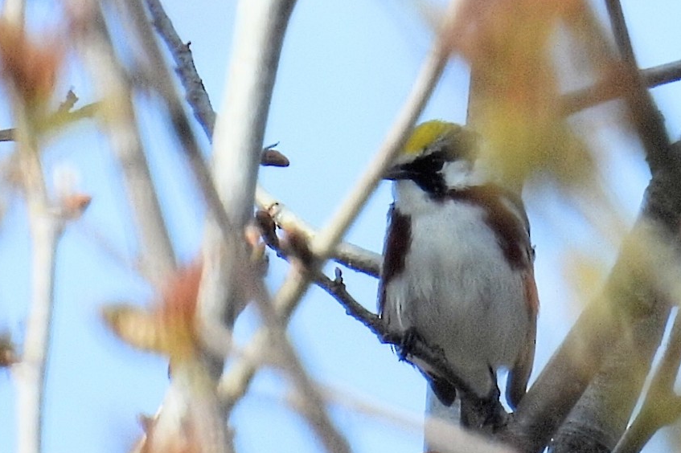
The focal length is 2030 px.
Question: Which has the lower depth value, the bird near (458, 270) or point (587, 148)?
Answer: Point (587, 148)

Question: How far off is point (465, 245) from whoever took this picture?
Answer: Approx. 0.632 metres

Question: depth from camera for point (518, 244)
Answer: Approx. 0.647 metres

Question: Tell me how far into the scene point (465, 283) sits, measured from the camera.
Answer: Approx. 0.631 metres

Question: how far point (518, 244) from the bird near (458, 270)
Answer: Approx. 0.026 metres

